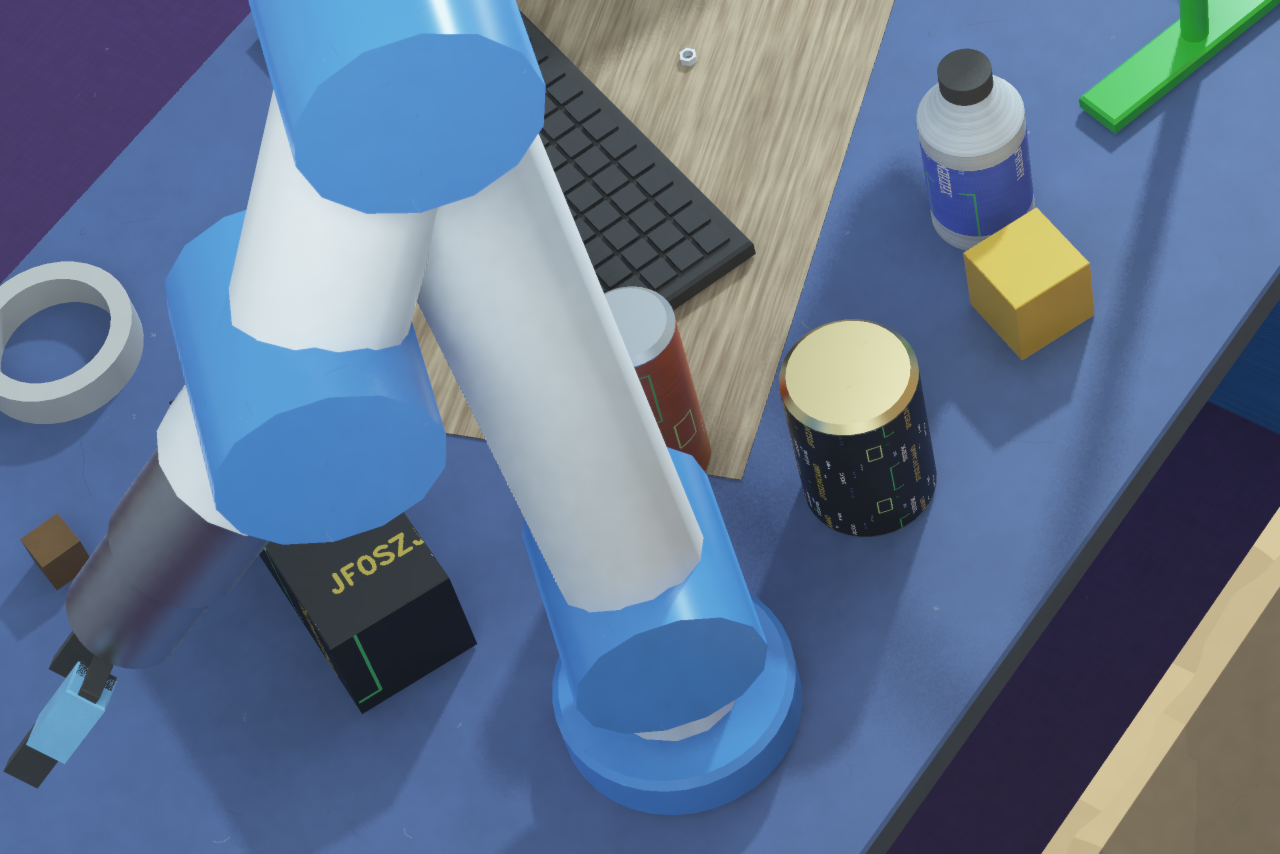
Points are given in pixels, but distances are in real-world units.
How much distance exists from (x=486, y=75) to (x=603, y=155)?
27.96 inches

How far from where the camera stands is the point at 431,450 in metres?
1.326

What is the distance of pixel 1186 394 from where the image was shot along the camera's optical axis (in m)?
1.769

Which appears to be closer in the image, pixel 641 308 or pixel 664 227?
pixel 641 308

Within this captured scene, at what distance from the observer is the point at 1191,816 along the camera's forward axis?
1.420 metres

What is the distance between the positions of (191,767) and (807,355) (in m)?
0.405

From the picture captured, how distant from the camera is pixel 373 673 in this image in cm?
172.1

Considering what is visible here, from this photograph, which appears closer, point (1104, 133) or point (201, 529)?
point (201, 529)

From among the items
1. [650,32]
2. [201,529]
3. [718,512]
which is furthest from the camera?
[650,32]

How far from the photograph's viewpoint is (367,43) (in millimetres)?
1176

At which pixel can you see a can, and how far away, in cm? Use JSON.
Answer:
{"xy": [859, 427], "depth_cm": 166.3}

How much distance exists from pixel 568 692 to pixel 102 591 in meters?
0.327

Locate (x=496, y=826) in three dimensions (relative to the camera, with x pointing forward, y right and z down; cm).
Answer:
(169.3, -7.6, 21.1)

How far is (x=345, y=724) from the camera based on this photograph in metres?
1.743

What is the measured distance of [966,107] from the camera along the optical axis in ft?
5.785

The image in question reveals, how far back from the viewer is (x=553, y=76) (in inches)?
76.82

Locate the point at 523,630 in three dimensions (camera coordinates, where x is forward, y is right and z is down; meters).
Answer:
(1.757, -0.064, 0.112)

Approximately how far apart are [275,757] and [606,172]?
1.344 feet
